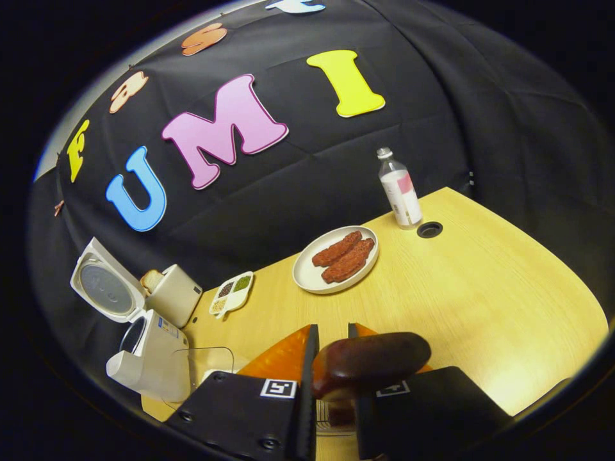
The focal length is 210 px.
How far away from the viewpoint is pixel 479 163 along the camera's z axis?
496mm

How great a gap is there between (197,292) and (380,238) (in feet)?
2.133

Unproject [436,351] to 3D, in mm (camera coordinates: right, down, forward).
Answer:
(144, 161, 163)

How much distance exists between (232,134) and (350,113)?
1.146 ft

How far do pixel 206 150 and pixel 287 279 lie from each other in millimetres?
494

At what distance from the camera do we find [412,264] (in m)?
0.311

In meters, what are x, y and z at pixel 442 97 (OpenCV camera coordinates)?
(0.438, -0.530, 0.444)

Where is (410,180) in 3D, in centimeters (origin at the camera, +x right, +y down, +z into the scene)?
(19.1, -10.8, 34.3)

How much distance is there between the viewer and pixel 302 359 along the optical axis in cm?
9.2

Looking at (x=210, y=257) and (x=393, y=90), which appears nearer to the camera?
(x=393, y=90)

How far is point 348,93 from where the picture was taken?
467 mm

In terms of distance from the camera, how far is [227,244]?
68.2 cm

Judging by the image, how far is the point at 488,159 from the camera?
44.7 cm

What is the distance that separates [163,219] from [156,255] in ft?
0.626

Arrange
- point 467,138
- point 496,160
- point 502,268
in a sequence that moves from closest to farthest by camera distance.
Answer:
point 502,268, point 496,160, point 467,138

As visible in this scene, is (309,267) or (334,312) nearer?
(334,312)

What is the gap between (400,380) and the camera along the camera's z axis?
0.056 m

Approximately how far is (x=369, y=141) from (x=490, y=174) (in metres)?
0.451

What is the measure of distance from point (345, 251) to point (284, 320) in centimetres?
20.6

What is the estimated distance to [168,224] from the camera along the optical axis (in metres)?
0.638

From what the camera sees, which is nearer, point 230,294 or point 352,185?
point 230,294

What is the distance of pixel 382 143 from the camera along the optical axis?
53.8 cm

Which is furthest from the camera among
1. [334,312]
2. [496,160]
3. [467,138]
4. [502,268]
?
[467,138]
